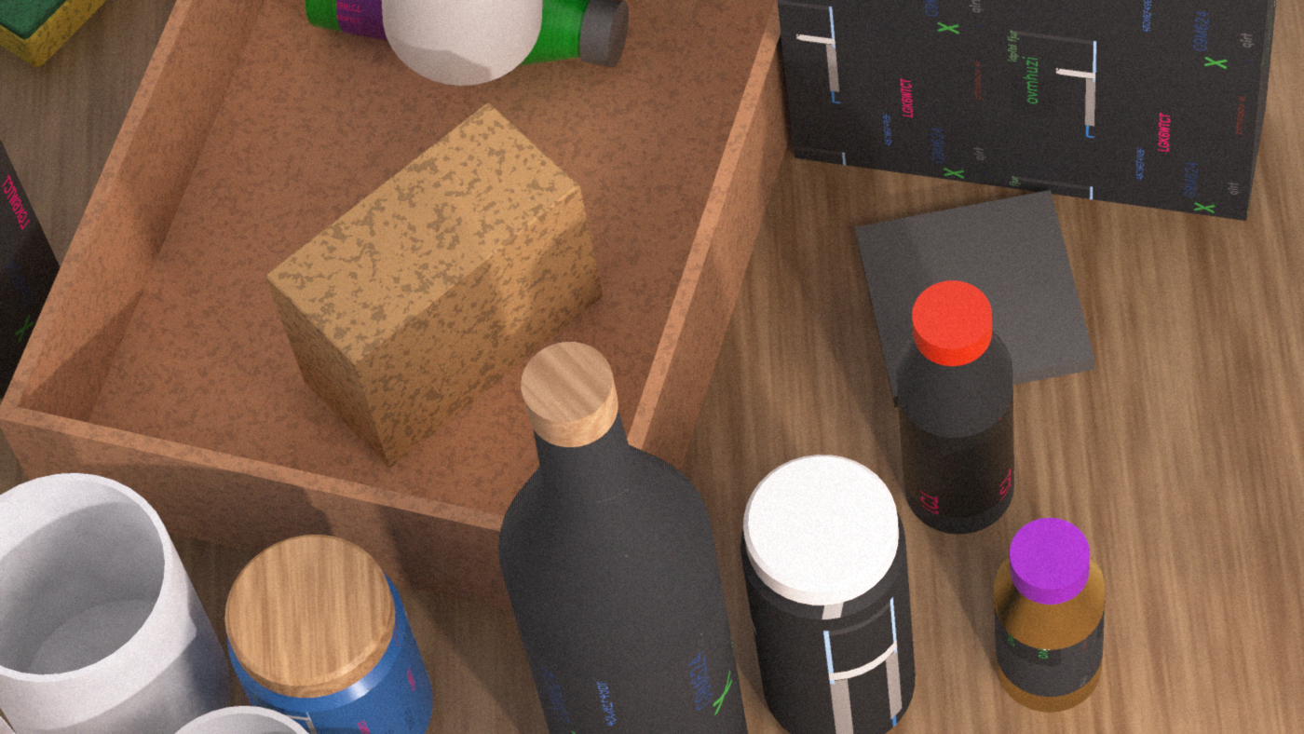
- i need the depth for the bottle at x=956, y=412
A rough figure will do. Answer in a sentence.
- The camera sees the bottle at x=956, y=412 at a depth of 4 ft.
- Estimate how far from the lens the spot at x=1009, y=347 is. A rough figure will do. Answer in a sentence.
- Judging by eye, the spot at x=1009, y=347 is 5 ft from the camera.
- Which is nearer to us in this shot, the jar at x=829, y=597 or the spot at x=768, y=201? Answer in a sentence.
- When the jar at x=829, y=597 and the spot at x=768, y=201 are compared by distance to the camera, the closer is the jar at x=829, y=597.
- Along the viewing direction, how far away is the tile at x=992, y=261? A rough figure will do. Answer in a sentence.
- The camera is separated from the tile at x=992, y=261 by 5 ft.
